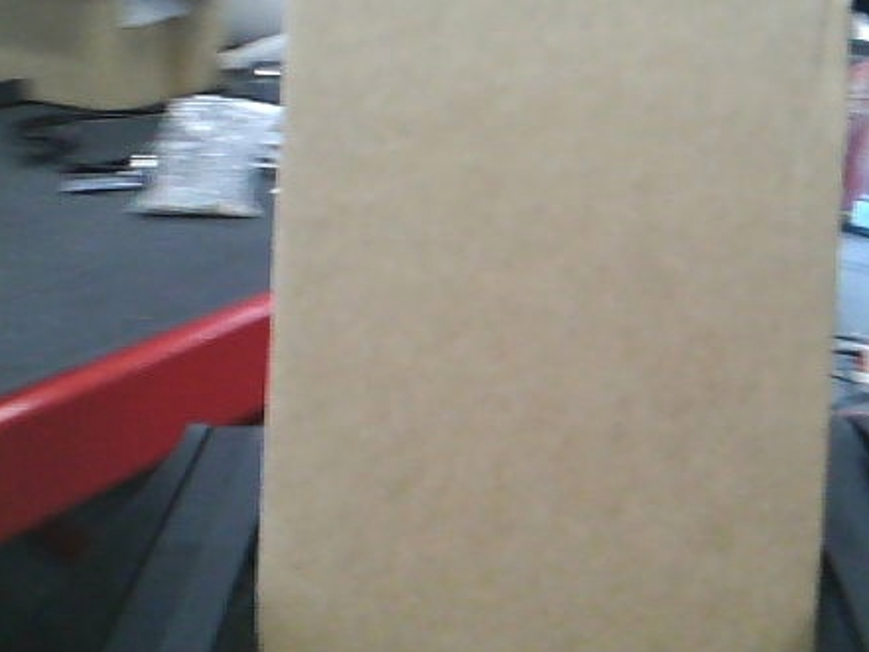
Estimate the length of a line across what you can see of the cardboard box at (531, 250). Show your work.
Real size ≈ 4.7 cm
Edges: (277, 237), (836, 266)
Size in the image = √((836 − 277)² + (266 − 237)²) = 560 px
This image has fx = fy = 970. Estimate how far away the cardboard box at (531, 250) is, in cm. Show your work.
Depth = focal length × real size / size in the image = 970 × 4.7 / 560 = 8.1 cm
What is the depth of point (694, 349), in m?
0.081
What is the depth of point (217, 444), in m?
0.098
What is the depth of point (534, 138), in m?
0.081
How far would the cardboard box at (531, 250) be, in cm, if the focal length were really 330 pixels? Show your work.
Depth = focal length × real size / size in the image = 330 × 4.7 / 560 = 2.8 cm
